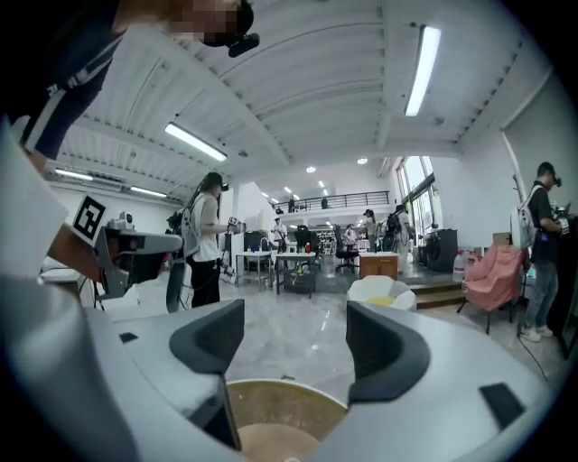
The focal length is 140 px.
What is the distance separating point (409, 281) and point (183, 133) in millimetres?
4564

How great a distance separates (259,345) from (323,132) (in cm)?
328.1

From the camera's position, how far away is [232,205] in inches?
142.31

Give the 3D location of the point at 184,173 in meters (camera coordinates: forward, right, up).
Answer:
(3.106, -3.032, 1.675)

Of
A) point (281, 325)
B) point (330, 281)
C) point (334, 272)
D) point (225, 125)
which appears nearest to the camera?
point (281, 325)

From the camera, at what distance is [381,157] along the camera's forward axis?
2.321 meters

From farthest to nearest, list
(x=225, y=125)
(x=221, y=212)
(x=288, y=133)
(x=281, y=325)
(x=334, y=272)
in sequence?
(x=221, y=212), (x=334, y=272), (x=288, y=133), (x=225, y=125), (x=281, y=325)

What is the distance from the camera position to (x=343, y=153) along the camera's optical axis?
254.9 cm

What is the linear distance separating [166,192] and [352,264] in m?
6.195

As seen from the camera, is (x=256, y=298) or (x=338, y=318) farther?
(x=256, y=298)

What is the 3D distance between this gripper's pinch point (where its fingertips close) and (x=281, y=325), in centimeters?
182.9

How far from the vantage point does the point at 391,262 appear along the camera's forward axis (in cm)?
184.0

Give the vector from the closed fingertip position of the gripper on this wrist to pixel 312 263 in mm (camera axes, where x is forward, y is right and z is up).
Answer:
(2444, 399, -531)

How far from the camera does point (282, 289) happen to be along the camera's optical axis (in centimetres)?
295.9

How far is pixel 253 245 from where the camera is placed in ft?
11.667

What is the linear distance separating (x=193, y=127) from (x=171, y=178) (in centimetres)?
244.6

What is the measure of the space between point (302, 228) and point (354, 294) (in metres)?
2.099

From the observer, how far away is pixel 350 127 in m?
1.946

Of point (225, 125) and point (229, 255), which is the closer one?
point (225, 125)

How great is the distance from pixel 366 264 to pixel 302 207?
10.344ft

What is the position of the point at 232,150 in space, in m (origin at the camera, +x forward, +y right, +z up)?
(2.525, -1.263, 1.768)

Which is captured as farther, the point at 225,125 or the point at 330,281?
the point at 330,281

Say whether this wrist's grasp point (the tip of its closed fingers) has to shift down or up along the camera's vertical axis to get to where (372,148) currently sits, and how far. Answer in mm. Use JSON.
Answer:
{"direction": "up", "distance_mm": 1777}

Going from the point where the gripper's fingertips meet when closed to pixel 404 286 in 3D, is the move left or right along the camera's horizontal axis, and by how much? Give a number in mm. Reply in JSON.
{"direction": "right", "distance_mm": 1633}

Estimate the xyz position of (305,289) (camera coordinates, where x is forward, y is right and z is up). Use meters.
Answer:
(2.759, 0.301, -1.205)

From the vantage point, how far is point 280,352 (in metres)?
1.049

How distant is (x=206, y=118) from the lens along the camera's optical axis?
159.8cm
